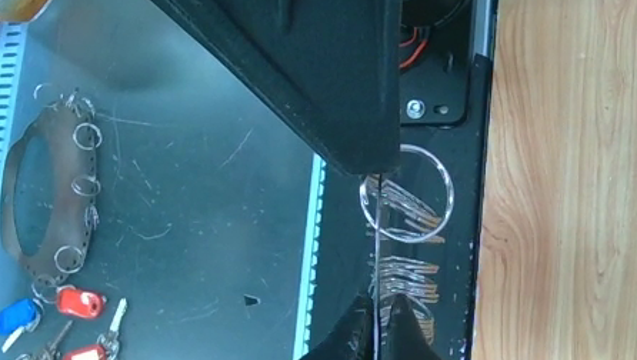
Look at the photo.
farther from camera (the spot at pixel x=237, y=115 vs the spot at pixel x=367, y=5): spot at pixel x=237, y=115
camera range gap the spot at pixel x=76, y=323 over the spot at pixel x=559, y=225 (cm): 16.9
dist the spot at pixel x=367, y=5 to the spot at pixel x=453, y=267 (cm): 31.3
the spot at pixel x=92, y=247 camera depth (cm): 56.5
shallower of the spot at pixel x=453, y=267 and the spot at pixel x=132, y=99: spot at pixel x=453, y=267
